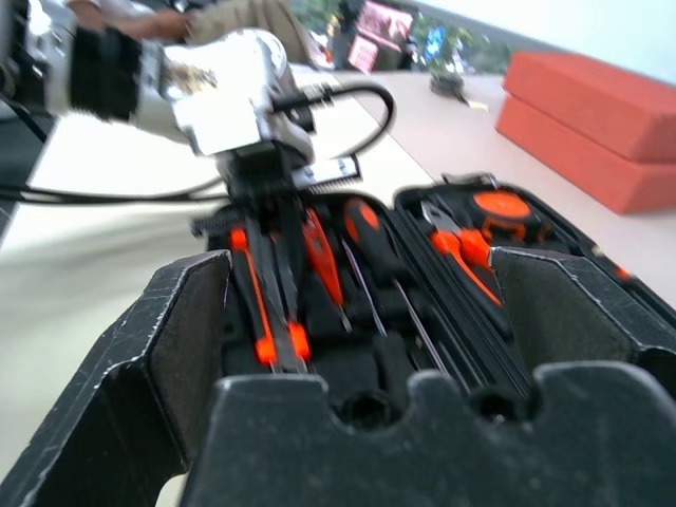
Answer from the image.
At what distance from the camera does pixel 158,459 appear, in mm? It's roughly 65 mm from the lens.
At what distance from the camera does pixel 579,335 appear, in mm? It's roughly 68 mm from the lens.
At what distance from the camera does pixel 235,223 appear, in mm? It's roughly 287 mm from the lens.
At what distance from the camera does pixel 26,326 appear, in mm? It's roughly 245 mm from the lens.
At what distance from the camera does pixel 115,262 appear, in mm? It's roughly 295 mm from the lens.
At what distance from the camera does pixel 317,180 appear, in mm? It's roughly 262 mm from the lens.
